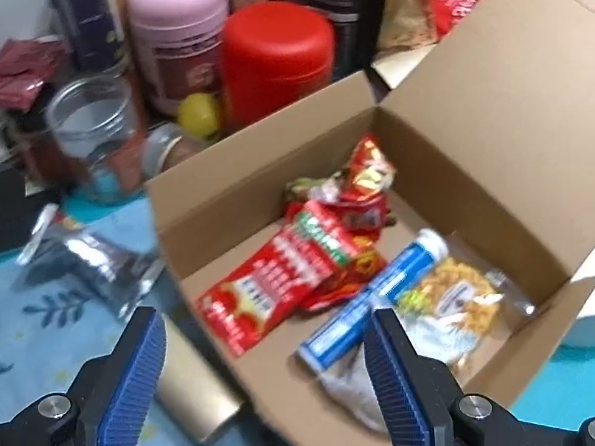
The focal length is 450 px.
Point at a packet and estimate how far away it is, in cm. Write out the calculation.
Position in the image: (312, 247)
Edge pixels: (214, 334), (338, 224)
Size in pixels = sqrt((338 - 214)^2 + (334 - 224)^2) = 166 px
Physical size: about 13.3 cm
Depth = focal length * physical size / size in pixels = 450 * 13.3 / 166 = 36.1 cm
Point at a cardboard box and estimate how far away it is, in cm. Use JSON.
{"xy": [530, 124], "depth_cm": 33.2}
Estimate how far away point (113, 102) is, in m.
0.39
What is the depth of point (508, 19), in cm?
36.4
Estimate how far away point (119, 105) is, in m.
0.39
